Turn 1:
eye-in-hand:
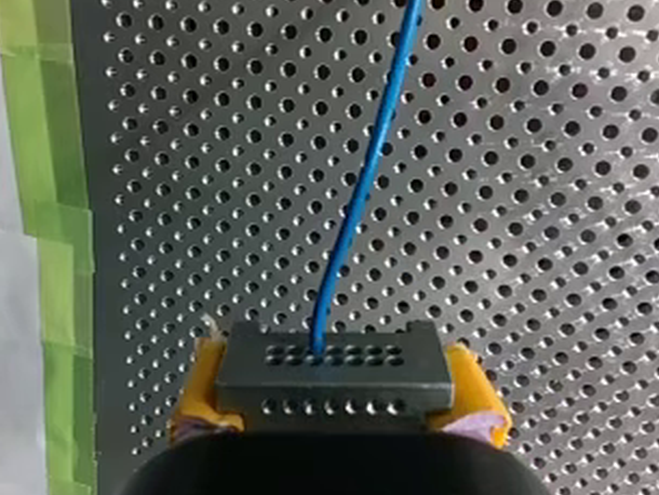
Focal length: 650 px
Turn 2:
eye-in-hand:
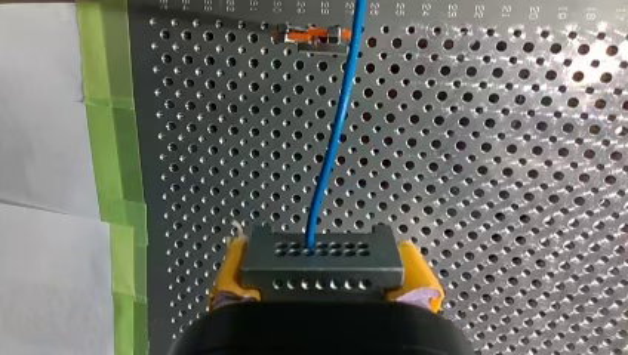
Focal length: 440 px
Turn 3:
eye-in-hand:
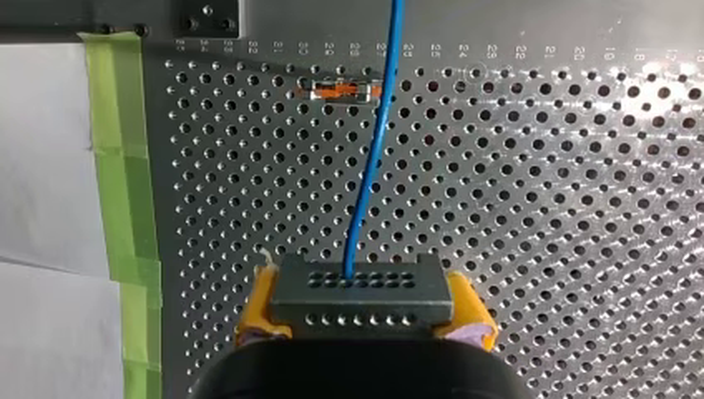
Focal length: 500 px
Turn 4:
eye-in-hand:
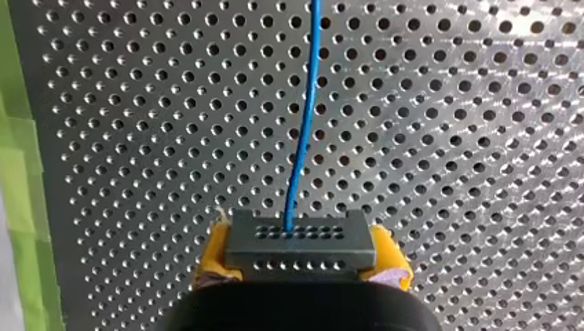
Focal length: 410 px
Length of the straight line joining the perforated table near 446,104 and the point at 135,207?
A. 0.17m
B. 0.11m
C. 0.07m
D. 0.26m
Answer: D.
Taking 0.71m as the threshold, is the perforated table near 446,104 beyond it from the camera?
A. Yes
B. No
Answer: B.
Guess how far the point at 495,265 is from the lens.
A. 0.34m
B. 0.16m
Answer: A.
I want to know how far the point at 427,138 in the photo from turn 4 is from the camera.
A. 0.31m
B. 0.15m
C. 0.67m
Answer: A.
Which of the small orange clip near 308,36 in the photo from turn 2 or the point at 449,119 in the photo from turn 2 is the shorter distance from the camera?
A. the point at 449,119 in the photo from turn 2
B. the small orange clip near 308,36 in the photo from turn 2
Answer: B.
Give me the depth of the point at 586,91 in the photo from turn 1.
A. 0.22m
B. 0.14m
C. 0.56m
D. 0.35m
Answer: D.
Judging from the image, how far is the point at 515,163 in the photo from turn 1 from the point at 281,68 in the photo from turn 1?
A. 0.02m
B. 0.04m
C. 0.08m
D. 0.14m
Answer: D.
